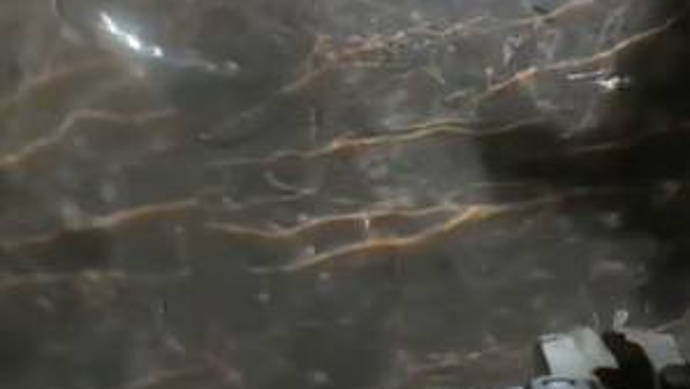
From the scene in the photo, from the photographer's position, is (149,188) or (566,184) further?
(149,188)

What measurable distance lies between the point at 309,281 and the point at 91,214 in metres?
0.101

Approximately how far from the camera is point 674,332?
440 mm

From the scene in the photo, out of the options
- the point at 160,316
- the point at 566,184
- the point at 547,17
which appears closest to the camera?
the point at 547,17

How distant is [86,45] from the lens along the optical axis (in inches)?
17.39

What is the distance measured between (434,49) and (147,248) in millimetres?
160

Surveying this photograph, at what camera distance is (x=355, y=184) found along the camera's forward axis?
1.451 ft

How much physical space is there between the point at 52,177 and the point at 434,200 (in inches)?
6.63

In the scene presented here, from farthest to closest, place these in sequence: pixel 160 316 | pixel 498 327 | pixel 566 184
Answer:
pixel 160 316, pixel 498 327, pixel 566 184

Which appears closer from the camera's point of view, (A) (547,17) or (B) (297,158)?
(A) (547,17)

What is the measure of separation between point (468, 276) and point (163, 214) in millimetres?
136

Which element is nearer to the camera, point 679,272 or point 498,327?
point 679,272

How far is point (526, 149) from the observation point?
42.1 cm

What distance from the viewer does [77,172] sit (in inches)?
18.39

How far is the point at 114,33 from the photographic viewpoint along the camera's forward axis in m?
0.437

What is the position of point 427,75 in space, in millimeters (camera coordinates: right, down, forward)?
(33, -48, 417)

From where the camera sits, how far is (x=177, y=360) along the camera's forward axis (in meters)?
0.497

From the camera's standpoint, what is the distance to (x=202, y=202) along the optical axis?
46.1cm

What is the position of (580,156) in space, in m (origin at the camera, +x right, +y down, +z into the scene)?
(0.095, -0.015, 0.417)

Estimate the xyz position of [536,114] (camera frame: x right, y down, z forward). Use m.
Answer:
(0.076, -0.032, 0.414)

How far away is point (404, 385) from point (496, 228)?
0.296ft

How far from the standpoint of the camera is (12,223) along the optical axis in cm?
48.4

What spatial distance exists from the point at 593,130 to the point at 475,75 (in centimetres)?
5.2
